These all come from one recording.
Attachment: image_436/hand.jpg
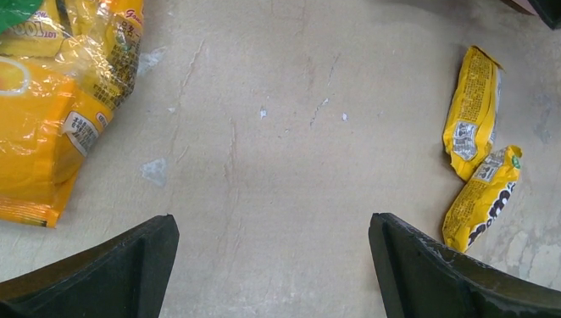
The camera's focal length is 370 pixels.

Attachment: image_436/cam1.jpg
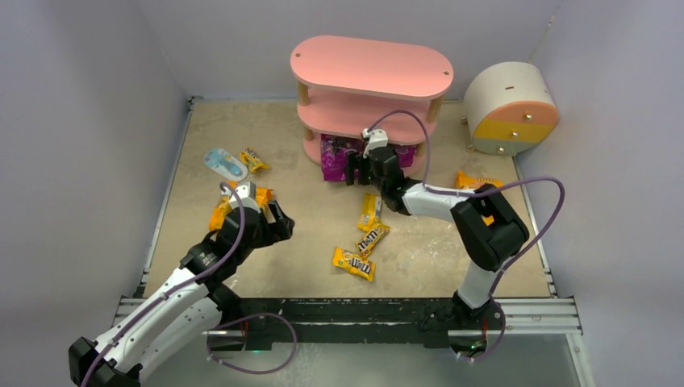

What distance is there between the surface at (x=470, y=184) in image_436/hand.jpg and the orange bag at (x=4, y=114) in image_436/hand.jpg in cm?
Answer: 33.8 centimetres
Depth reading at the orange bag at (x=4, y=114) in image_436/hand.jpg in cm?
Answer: 15.9 centimetres
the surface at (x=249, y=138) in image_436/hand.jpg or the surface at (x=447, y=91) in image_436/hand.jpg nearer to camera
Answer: the surface at (x=249, y=138) in image_436/hand.jpg
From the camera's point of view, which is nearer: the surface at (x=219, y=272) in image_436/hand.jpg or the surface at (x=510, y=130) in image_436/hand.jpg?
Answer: the surface at (x=219, y=272) in image_436/hand.jpg
